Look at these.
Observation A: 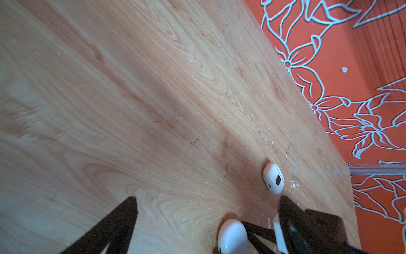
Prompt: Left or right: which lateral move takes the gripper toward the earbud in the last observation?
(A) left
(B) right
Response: (B)

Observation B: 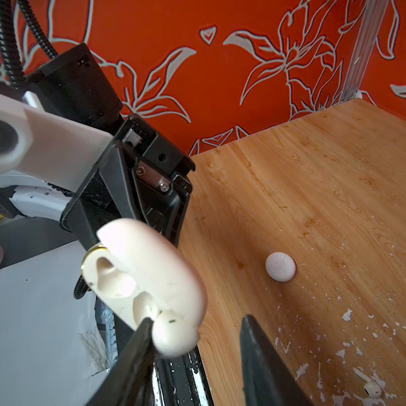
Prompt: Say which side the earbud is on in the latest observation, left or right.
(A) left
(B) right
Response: (B)

